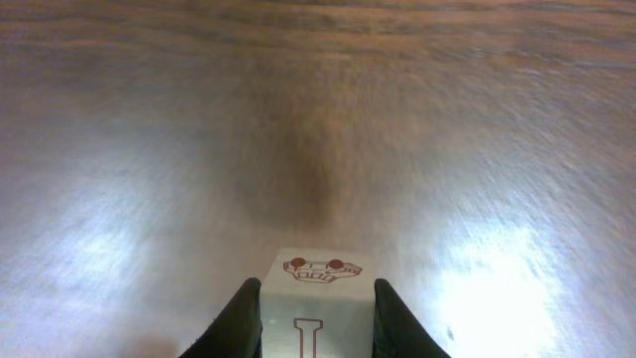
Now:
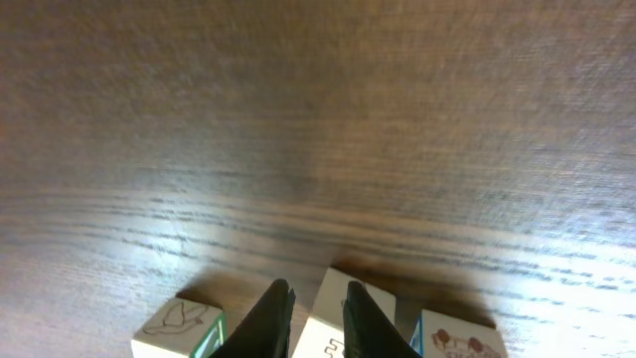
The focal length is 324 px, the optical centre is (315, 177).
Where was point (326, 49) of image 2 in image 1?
[231, 225]
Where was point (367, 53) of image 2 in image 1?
[263, 232]
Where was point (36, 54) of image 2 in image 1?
out of view
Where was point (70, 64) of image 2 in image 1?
out of view
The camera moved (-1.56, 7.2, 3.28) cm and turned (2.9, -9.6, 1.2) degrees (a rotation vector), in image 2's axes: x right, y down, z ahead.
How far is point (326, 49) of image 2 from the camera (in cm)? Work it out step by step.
Match in image 1: (231, 225)
Lens distortion: small
With the camera's turn undone = (231, 225) rotated by (-2.9, 9.6, -1.2) degrees = (288, 241)
Disparity in y = 241 - 49 = 192 px
Pixels from centre = 241 - 177 = 64 px
Depth = (focal length * move down - pixels from centre * move ahead) / disparity = (324 * 7.2 - 64 * 3.28) / 192 = (2332.8 - 209.92) / 192 = 2122.88 / 192 = 11.1 cm
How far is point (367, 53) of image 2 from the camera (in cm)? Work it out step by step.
Match in image 1: (263, 232)
Lens distortion: small
With the camera's turn undone = (263, 232) rotated by (-2.9, 9.6, -1.2) degrees = (319, 249)
Disparity in y = 249 - 53 = 196 px
Pixels from centre = 249 - 177 = 72 px
Depth = (focal length * move down - pixels from centre * move ahead) / disparity = (324 * 7.2 - 72 * 3.28) / 196 = (2332.8 - 236.16) / 196 = 2096.64 / 196 = 10.7 cm
